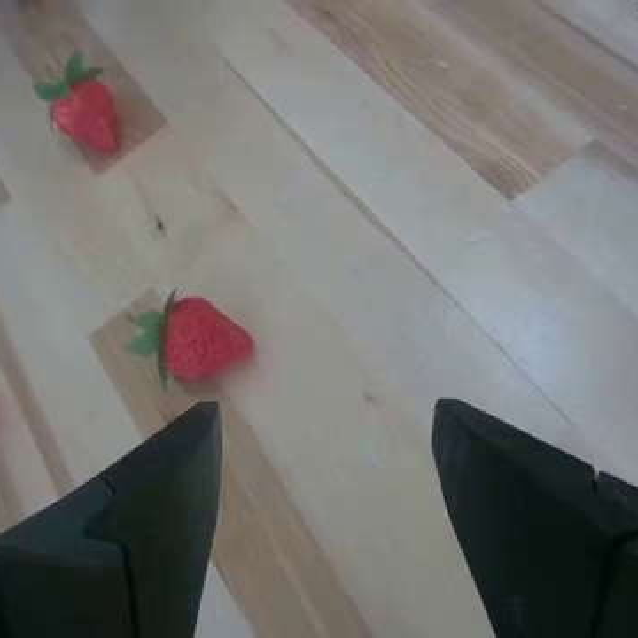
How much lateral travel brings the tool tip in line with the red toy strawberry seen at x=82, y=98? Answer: left: 106 mm
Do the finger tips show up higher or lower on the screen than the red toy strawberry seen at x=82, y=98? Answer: lower
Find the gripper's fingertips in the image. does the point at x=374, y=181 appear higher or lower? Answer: higher
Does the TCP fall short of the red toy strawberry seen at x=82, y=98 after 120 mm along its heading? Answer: yes
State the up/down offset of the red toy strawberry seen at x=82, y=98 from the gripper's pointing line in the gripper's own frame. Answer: up: 60 mm
